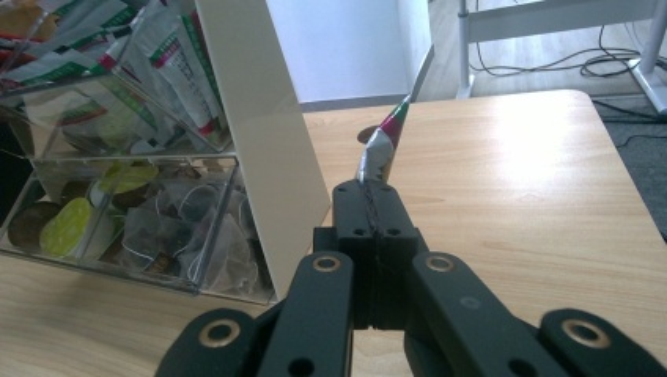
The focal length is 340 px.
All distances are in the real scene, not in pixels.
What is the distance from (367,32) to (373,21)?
2.44 inches

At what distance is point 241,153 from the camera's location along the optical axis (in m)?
0.230

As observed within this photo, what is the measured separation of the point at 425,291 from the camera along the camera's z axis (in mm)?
62

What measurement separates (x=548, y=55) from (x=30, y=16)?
230.2 cm

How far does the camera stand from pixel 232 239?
0.238 m

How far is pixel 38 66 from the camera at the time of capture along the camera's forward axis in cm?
20.4

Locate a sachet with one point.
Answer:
[381,150]

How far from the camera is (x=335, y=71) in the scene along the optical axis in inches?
74.26

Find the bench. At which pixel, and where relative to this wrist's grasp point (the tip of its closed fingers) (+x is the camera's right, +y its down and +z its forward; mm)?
[510,195], offset (154, 0, 199)

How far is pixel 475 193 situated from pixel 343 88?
171.4 centimetres

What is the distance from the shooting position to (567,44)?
1.976 meters

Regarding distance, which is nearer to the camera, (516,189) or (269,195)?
(269,195)

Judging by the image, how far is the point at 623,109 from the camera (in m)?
1.389

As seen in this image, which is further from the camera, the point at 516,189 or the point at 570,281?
the point at 516,189

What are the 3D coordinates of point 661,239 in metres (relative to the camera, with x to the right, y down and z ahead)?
(0.234, 0.037, 0.242)

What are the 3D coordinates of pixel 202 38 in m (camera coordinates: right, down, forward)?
(-0.079, -0.090, 0.206)

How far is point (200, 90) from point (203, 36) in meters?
0.032

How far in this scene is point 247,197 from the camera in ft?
0.793

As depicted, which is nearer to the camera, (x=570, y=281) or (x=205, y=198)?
(x=570, y=281)
